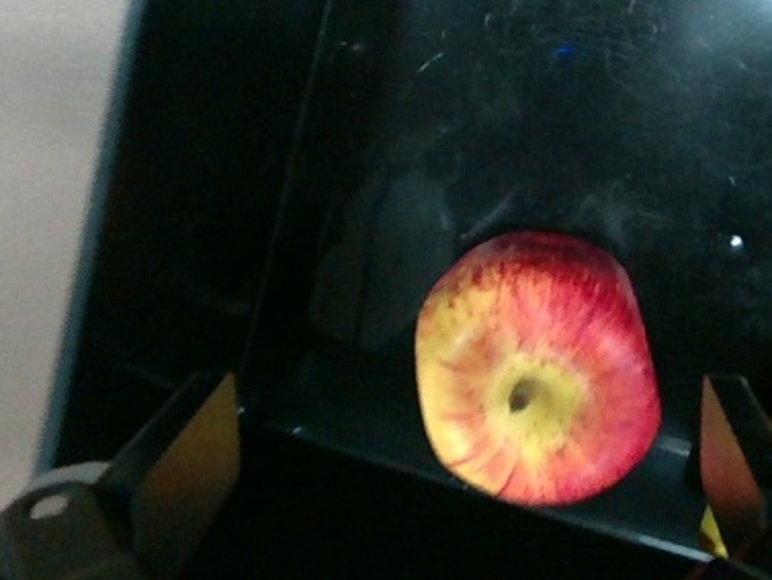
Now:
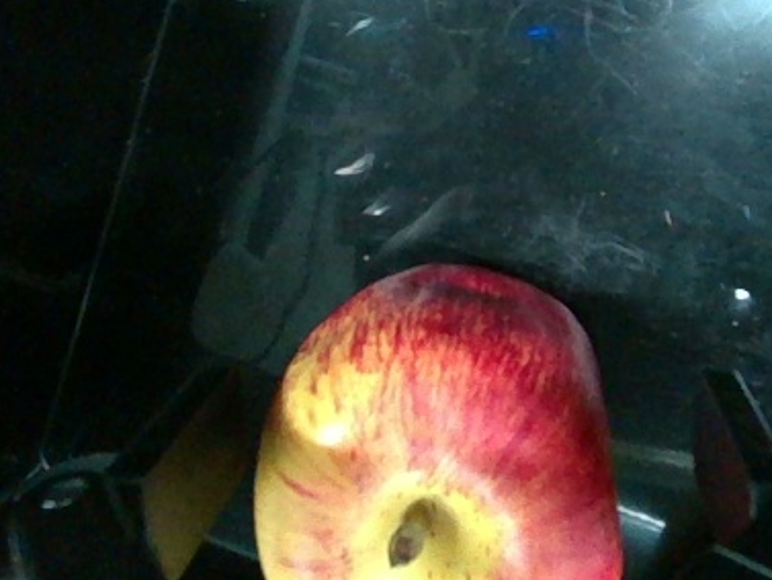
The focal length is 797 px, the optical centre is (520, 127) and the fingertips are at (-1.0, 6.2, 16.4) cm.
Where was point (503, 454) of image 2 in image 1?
[576, 334]
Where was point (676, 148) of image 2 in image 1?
[678, 139]
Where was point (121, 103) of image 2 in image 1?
[284, 140]
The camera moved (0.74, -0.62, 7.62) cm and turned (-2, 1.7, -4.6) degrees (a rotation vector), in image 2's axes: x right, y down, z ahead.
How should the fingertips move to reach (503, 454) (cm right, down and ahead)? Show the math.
Same point in image 1: (576, 334)
Lens distortion: small
Without the rotation = (576, 334) rotated by (2, -1.7, 4.6) degrees = (536, 307)
Shift in y = 307 - 454 = -147 px
Pixels from centre = 307 - 127 = 180 px
Depth = (focal length * move down - pixels from centre * move ahead) / shift = (797 * (-0.62) - 180 * 7.62) / (-147) = (-494.14 - 1371.6) / (-147) = -1865.74 / (-147) = 12.7 cm
Right of the camera = (x - centre x) * depth / focal length = (503 - 520) * 12.7 / 797 = -0.3 cm
Down from the camera = (y - centre y) * depth / focal length = (454 - 127) * 12.7 / 797 = 5.2 cm
From the fingertips = (right, down, depth) - fingertips = (-0.3, 5.2, 12.7) - (-1.0, 6.2, 16.4) = (0.7, -1.0, -3.7) cm
Between the fingers? maybe
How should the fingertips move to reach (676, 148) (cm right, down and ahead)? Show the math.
Same point in image 1: (678, 139)
Lens distortion: small
Without the rotation = (678, 139) rotated by (2, -1.7, 4.6) degrees = (653, 123)
Shift in y = 123 - 148 = -25 px
Pixels from centre = 123 - 127 = -4 px
Depth = (focal length * move down - pixels from centre * move ahead) / shift = (797 * (-0.62) - (-4) * 7.62) / (-25) = (-494.14 - (-30.48)) / (-25) = -463.66 / (-25) = 18.5 cm
Right of the camera = (x - centre x) * depth / focal length = (676 - 520) * 18.5 / 797 = 3.6 cm
Down from the camera = (y - centre y) * depth / focal length = (148 - 127) * 18.5 / 797 = 0.5 cm
From the fingertips = (right, down, depth) - fingertips = (3.6, 0.5, 18.5) - (-1.0, 6.2, 16.4) = (4.6, -5.7, 2.1) cm
Between the fingers? no
